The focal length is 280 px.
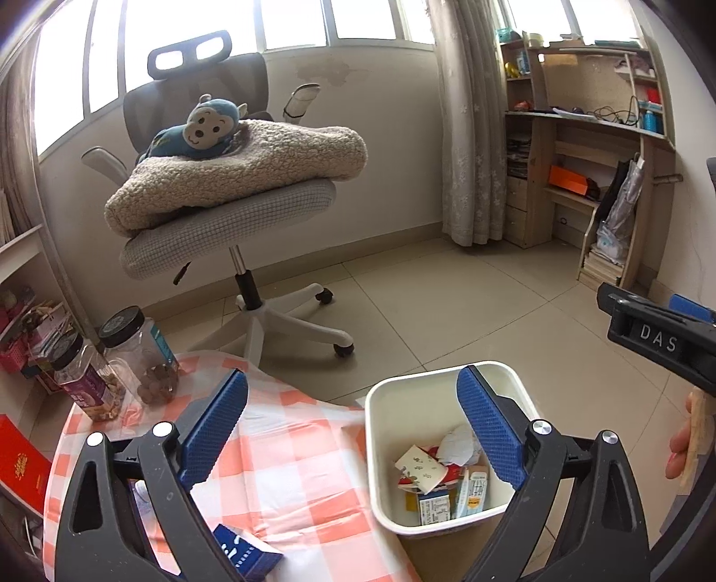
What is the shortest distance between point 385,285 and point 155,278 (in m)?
1.07

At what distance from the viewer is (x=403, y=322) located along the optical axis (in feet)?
2.97

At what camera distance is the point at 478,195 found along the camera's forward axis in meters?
1.11

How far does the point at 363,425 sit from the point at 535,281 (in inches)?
40.07

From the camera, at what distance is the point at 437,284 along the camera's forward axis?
107.2cm

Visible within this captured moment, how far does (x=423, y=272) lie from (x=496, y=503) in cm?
96.6

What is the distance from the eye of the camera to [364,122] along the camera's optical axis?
108.3cm

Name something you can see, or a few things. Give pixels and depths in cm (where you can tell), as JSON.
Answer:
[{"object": "paper cup", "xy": [421, 468], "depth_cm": 38.6}, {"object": "office chair", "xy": [251, 287], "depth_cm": 76.3}, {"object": "blue box", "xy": [244, 553]}, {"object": "cream waste bin", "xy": [381, 430]}, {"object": "orange checked cloth", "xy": [287, 452], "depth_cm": 30.0}]

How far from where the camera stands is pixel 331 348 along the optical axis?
84.7cm

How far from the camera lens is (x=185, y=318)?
3.666 feet

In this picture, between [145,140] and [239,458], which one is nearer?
[239,458]

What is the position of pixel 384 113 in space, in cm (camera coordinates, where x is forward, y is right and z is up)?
(108.5, 15.0, 85.9)

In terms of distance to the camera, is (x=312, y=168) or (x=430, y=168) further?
(x=430, y=168)

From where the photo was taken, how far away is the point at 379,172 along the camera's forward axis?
1.22m

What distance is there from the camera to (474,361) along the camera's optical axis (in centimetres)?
71.3

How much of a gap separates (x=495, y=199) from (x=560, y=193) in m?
0.37

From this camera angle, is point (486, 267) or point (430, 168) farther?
point (430, 168)

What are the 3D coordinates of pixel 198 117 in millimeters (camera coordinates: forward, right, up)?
(384, -296, 343)
